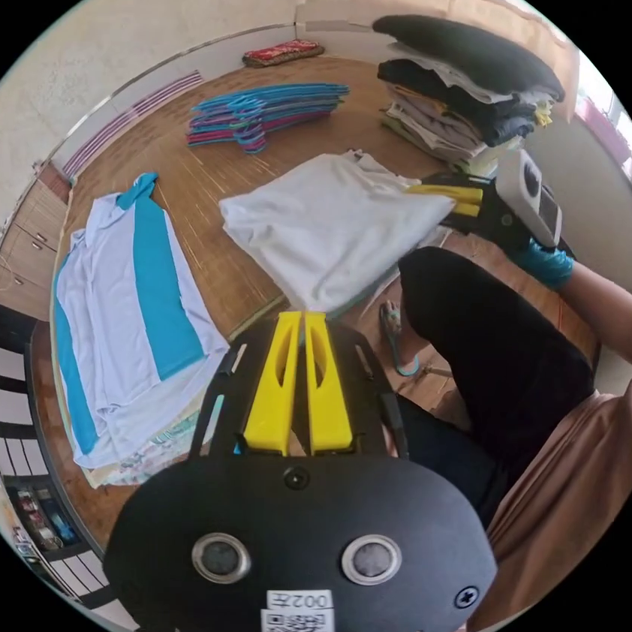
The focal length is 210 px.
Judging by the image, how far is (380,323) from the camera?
31.95 inches

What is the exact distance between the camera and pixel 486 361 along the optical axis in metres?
0.222

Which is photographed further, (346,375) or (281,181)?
(281,181)

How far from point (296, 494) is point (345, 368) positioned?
0.052 meters

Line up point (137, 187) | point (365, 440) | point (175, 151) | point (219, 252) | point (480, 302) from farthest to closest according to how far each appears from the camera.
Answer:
1. point (175, 151)
2. point (137, 187)
3. point (219, 252)
4. point (480, 302)
5. point (365, 440)

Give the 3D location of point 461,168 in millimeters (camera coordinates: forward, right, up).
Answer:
(346, 337, 333)

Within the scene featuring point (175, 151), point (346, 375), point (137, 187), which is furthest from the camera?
point (175, 151)

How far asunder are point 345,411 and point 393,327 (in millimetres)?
746

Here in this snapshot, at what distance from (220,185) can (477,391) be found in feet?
1.981

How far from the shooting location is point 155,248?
13.41 inches

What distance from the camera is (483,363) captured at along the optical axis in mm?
227

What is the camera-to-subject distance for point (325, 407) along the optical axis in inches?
2.80

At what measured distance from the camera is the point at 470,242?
2.903ft

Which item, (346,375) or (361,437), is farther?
(346,375)

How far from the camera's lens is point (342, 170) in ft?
1.101

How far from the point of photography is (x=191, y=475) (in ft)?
0.140

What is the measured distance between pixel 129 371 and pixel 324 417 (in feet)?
1.272

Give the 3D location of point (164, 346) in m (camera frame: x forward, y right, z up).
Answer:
(0.283, -0.241, -0.050)

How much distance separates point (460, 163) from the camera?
0.340 m

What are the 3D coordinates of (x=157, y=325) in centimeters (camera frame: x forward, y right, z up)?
(29.3, -26.4, -1.7)

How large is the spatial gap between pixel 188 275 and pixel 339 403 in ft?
1.134

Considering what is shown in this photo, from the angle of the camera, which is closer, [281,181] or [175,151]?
[281,181]

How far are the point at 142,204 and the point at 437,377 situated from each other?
1124 millimetres
